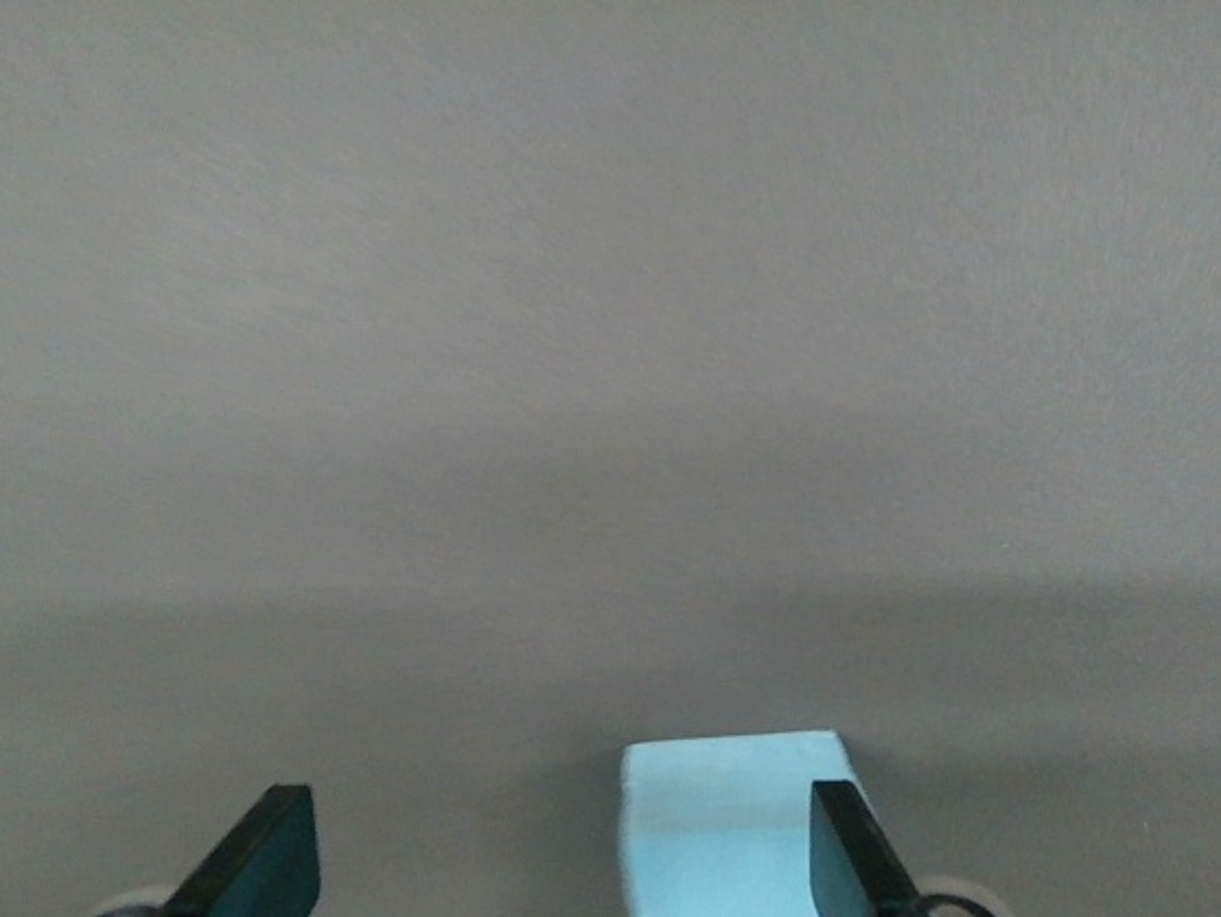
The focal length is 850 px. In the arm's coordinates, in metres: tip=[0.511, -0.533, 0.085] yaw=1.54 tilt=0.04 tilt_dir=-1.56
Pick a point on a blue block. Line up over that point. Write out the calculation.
Blue block: pixel (727, 889)
Where the gripper would land: (599, 692)
Gap right in the picture ≈ 0.036 m
Gap up in the picture ≈ -0.042 m
Picture right, in the arm's axes = (cos(yaw), sin(yaw)) = (cos(1.54), sin(1.54)) = (0.031, 1.000)
Picture up, in the arm's axes = (-sin(yaw), cos(yaw)) = (-1.000, 0.031)
Move = gap right · picture right + gap up · picture up = 0.036 · (0.031, 1.000) + (-0.042) · (-1.000, 0.031) = (0.043, 0.035) m
New position = tip + move = (0.511, -0.533) + (0.043, 0.035) = (0.554, -0.498) m
Length of the move = √(0.043² + 0.035²) = 0.055 m
Lined up before moving (within 0.02 m)? 0.055 ≥ 0.02, so no
